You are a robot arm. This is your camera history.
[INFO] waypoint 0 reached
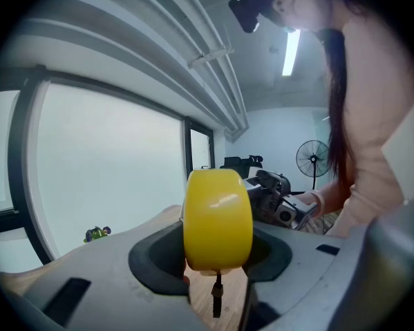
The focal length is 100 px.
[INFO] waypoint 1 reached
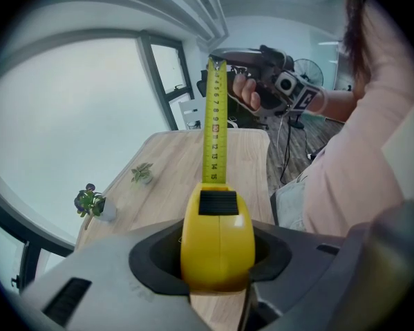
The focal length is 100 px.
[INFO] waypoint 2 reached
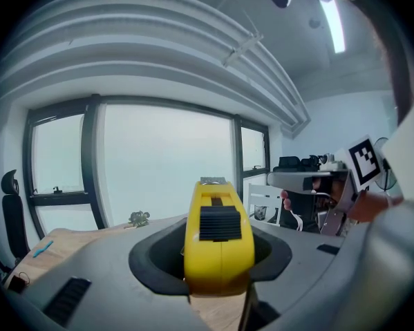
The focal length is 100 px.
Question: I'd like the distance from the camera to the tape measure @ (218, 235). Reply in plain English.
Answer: The camera is separated from the tape measure @ (218, 235) by 6.1cm.

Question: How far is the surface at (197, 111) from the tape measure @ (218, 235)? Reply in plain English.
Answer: Going straight from the surface at (197, 111) to the tape measure @ (218, 235) covers 129.2cm.

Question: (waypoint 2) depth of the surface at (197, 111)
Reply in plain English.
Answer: The distance from the camera to the surface at (197, 111) is 114.7cm.

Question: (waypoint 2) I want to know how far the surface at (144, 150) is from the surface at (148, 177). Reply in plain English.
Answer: The vector from the surface at (144, 150) to the surface at (148, 177) has a length of 25.2cm.

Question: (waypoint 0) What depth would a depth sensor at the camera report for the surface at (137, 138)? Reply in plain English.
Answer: Seen from the camera, the surface at (137, 138) lies at a depth of 88.2cm.

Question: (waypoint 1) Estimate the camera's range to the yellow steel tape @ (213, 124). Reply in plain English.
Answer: The range from the camera to the yellow steel tape @ (213, 124) is 11.8cm.

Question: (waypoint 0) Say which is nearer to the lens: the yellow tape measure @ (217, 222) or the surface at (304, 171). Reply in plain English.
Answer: In the comparison between the yellow tape measure @ (217, 222) and the surface at (304, 171), the closer to the camera is the yellow tape measure @ (217, 222).

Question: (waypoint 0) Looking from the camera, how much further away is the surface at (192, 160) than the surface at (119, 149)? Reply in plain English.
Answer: The distance from the camera to the surface at (192, 160) exceeds that to the surface at (119, 149) by 92.7cm.

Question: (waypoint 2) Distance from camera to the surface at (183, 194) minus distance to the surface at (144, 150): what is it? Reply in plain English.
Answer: The range offset of the surface at (183, 194) beyond the surface at (144, 150) is 20.9cm.

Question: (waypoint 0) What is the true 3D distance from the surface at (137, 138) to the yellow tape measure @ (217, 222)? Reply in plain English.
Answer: As the crow flies, the surface at (137, 138) to the yellow tape measure @ (217, 222) is 110.0cm.

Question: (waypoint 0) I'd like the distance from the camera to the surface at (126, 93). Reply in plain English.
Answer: The estimated depth of the surface at (126, 93) from the camera is 68.4cm.

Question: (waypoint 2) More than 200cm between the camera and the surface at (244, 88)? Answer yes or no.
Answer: No

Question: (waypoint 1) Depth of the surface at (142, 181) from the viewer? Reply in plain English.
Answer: From where the picture was taken, the surface at (142, 181) is about 36.0cm away.

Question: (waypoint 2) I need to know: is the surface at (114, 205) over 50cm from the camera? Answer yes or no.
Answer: Yes

